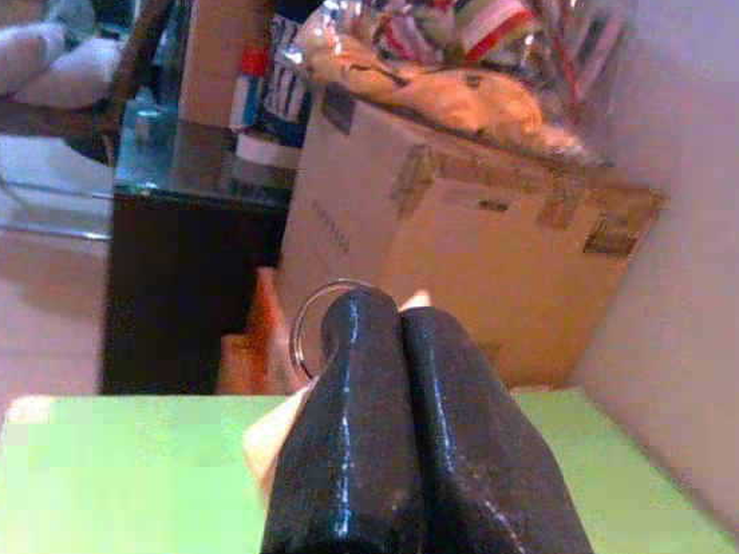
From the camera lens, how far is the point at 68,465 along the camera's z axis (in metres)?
0.378

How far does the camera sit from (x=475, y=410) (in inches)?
2.61

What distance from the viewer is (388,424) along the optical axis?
0.064m

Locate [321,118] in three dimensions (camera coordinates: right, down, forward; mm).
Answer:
(-64, -214, 728)

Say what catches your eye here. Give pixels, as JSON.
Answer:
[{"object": "thin metal ring", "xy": [321, 317]}]

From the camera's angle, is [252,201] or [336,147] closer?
[336,147]

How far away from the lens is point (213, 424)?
1.488 ft

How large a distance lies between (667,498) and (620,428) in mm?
103

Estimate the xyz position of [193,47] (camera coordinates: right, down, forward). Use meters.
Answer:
(-0.354, -0.463, 1.072)

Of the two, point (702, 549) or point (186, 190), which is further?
point (186, 190)

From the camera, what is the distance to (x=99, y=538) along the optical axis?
33.9cm

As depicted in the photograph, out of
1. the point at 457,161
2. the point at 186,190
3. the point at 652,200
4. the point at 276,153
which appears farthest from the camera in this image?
the point at 276,153

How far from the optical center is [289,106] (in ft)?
3.425

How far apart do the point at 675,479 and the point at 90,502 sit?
1.887 feet

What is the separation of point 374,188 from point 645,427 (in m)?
0.416

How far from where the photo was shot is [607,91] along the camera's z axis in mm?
694

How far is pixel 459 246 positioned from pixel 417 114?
17.2 cm

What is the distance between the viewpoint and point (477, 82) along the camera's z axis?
568mm
